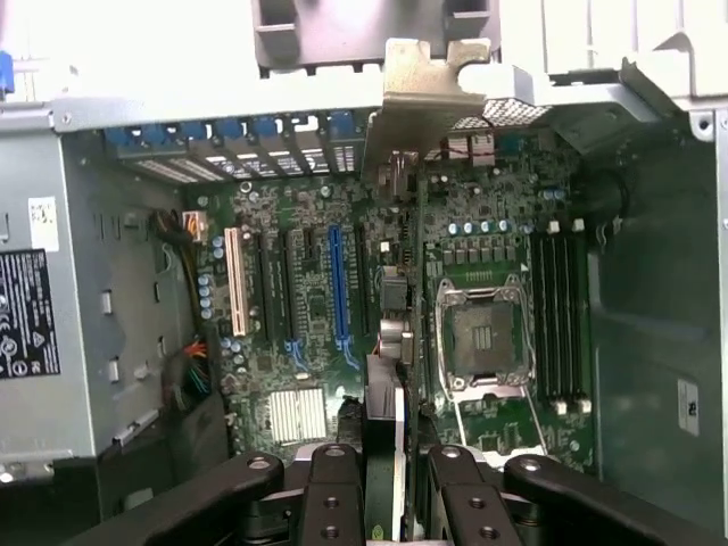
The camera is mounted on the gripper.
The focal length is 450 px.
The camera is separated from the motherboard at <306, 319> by 369 mm.
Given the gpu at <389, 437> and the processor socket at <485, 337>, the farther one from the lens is the processor socket.
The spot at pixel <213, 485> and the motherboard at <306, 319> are 280 mm apart.
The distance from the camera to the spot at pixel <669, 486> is 280 mm.
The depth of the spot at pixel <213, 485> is 90 mm.
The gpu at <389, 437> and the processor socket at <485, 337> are 264 mm apart.
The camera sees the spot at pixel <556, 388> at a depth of 372 mm.
